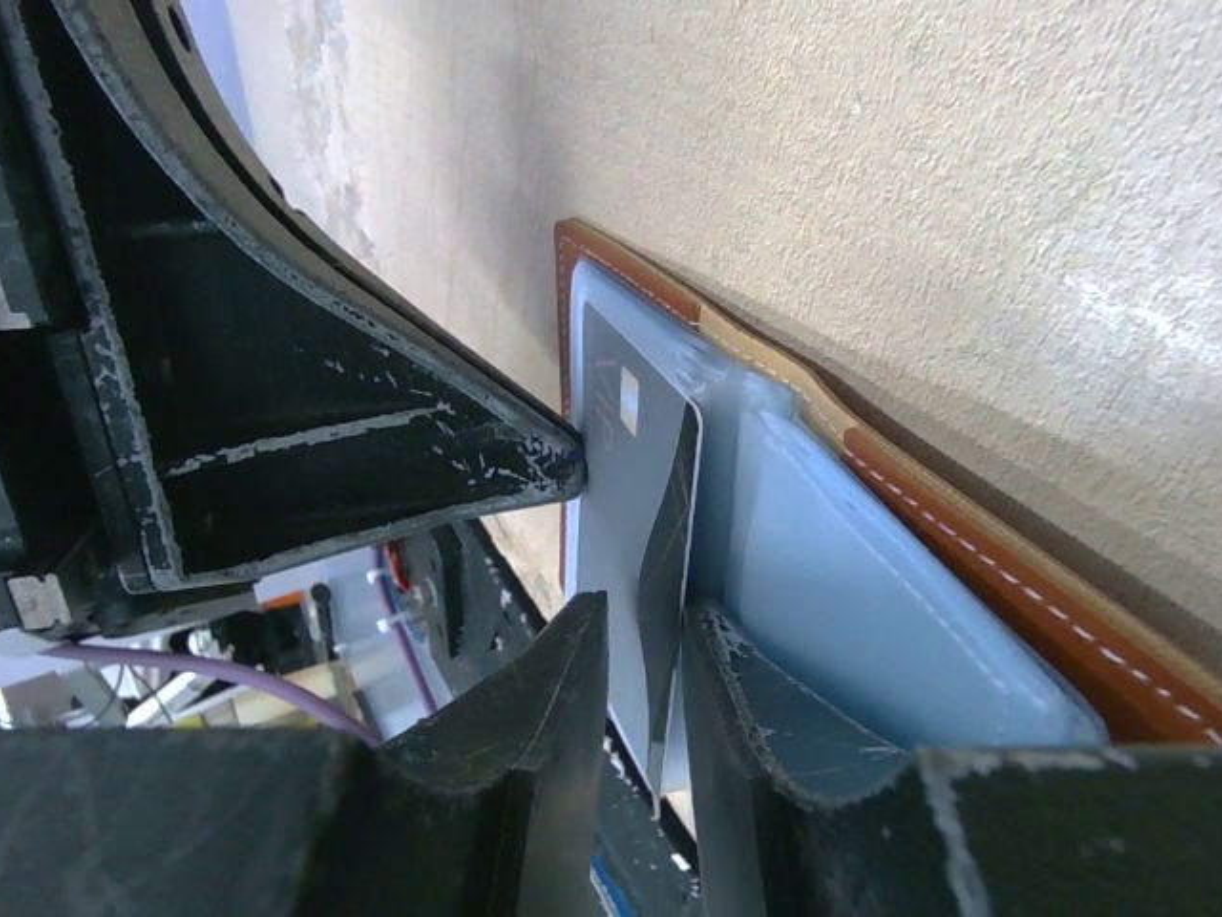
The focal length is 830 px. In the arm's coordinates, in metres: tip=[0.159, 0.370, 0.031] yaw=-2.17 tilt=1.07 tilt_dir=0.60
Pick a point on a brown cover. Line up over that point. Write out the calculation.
Brown cover: pixel (1161, 702)
Going straight down, the gripper lands at: (657, 611)
Gap right in the picture ≈ 0.077 m
Gap up in the picture ≈ 0.036 m, after correcting for the viewing angle (in raw pixels, the point is below the landing spot)
Picture right, in the arm's axes = (cos(yaw), sin(yaw)) = (cos(-2.17), sin(-2.17)) = (-0.564, -0.826)
Picture up, in the arm's axes = (-sin(yaw), cos(yaw)) = (0.826, -0.564)
Move = gap right × picture right + gap up × picture up = 0.077 × (-0.564, -0.826) + 0.036 × (0.826, -0.564) = (-0.014, -0.084) m
Goal = tip + move = (0.159, 0.370) + (-0.014, -0.084) = (0.145, 0.286) m
Distance to move = √((-0.014)² + (-0.084)²) = 0.085 m
Lined up before moving (within 0.02 m)? 0.085 ≥ 0.02, so no
